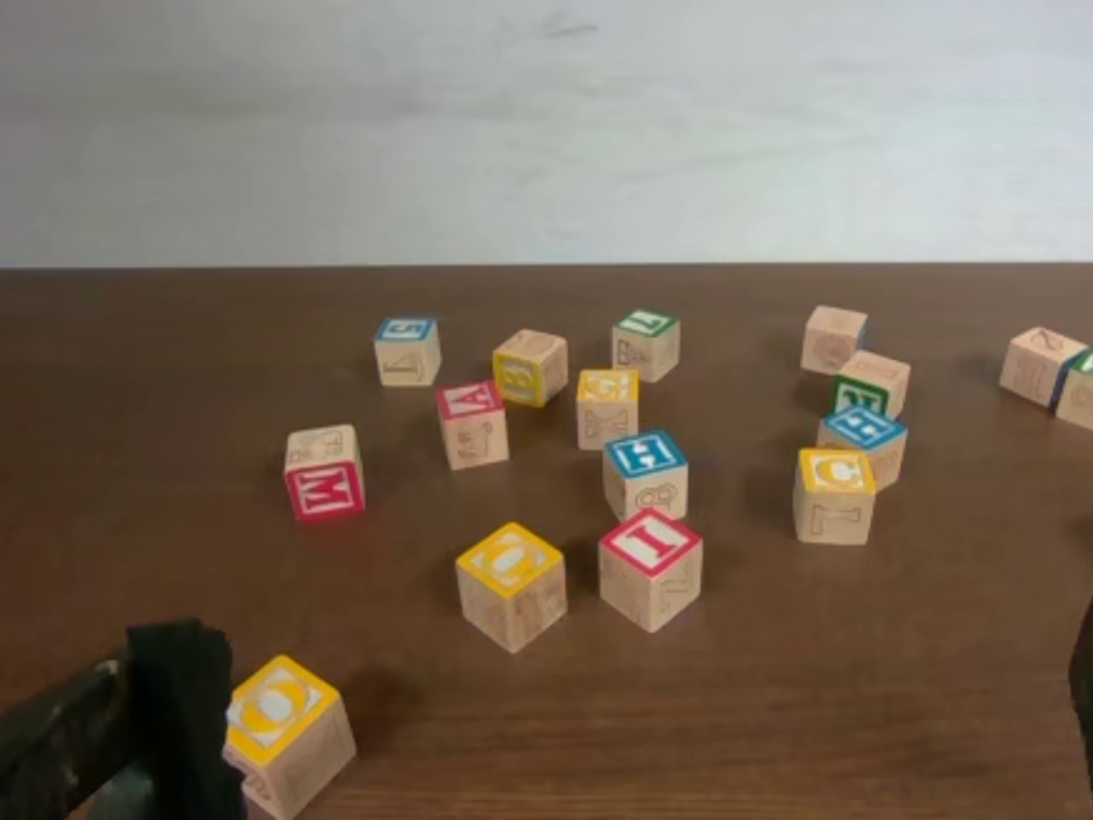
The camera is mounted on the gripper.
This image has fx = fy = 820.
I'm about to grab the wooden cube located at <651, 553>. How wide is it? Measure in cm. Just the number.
4.3
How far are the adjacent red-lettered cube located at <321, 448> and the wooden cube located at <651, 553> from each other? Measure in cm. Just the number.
16.7
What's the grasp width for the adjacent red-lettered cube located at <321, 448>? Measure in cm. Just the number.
3.4
